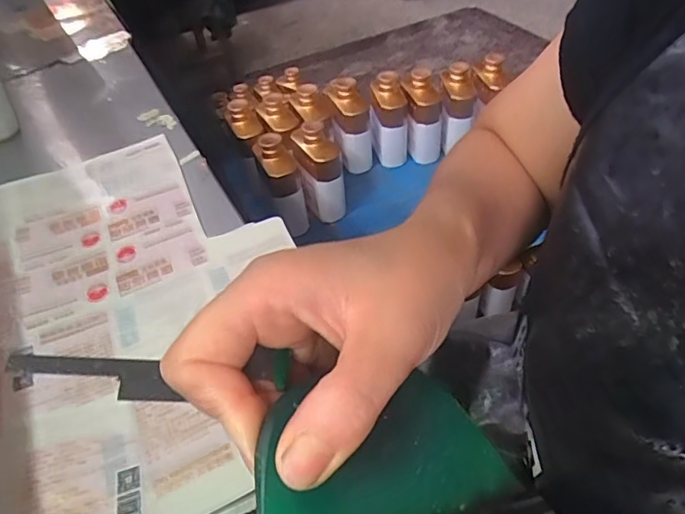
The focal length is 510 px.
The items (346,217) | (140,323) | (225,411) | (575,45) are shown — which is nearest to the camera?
(225,411)

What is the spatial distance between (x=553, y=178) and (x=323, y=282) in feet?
0.638

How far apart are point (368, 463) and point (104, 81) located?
0.666 m

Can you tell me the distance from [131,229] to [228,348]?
342mm

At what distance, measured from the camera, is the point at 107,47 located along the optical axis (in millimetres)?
736

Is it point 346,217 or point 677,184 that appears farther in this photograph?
point 346,217

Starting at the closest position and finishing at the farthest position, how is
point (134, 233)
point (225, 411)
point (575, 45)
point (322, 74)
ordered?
point (225, 411) < point (575, 45) < point (134, 233) < point (322, 74)

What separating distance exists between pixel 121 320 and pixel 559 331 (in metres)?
0.314

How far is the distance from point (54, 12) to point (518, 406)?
0.953 meters

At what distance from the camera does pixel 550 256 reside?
25.9 centimetres

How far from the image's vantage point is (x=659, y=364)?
0.603 ft

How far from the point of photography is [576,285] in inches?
8.67

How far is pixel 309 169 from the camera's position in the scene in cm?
89.6

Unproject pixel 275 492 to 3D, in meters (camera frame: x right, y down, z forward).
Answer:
(-0.019, 0.066, 0.143)

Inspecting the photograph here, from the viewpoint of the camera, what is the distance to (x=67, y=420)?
0.338 meters

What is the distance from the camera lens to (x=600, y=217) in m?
0.215

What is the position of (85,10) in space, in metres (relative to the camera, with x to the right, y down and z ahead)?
(-0.419, -0.402, 0.855)

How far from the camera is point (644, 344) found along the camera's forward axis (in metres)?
0.189

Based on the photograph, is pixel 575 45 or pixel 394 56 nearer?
pixel 575 45

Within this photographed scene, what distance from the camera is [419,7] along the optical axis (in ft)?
7.548

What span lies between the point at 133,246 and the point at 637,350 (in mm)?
391

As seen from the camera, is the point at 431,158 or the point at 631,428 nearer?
the point at 631,428

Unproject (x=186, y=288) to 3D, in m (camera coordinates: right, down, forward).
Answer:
(-0.123, 0.025, 0.407)
